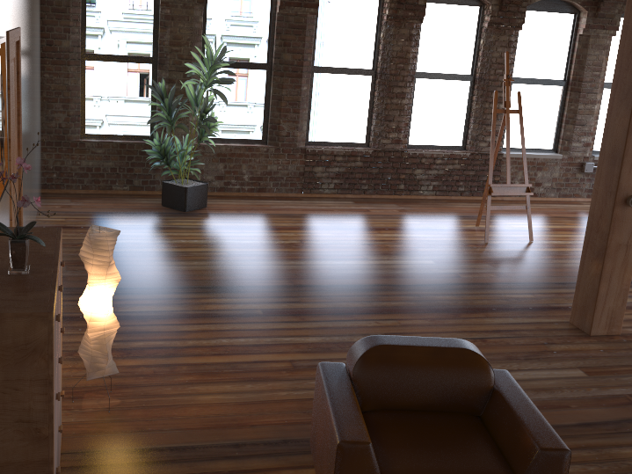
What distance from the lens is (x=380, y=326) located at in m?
6.30

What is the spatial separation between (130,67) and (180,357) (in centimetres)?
540

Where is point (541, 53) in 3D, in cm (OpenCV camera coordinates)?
(320, -261, 1124)

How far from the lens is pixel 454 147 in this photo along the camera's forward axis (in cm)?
1124

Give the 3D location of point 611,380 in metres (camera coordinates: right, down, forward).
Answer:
(2.10, 1.02, 5.72)

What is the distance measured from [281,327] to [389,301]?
1227 millimetres

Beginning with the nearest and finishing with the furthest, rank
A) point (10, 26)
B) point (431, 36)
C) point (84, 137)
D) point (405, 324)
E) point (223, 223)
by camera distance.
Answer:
point (10, 26), point (405, 324), point (223, 223), point (84, 137), point (431, 36)

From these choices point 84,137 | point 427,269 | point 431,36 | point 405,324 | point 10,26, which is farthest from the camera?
point 431,36

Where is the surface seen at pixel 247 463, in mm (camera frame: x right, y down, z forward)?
(-372, 1224, 4212)

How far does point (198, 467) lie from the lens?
413cm

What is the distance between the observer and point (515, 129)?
11.4 meters

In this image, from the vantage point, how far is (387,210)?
10.2 metres

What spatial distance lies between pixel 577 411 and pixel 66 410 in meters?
3.24

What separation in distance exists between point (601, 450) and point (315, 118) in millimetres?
6704

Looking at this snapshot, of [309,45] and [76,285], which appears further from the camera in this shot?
[309,45]

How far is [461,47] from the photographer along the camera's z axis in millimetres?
10879

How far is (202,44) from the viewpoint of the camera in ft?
32.3

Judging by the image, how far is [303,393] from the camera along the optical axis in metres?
5.06

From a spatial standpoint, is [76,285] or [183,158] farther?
[183,158]

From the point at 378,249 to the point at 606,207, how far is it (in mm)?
2717

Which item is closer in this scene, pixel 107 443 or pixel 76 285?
pixel 107 443

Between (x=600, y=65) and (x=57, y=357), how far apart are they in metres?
9.96

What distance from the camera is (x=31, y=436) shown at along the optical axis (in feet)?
9.81
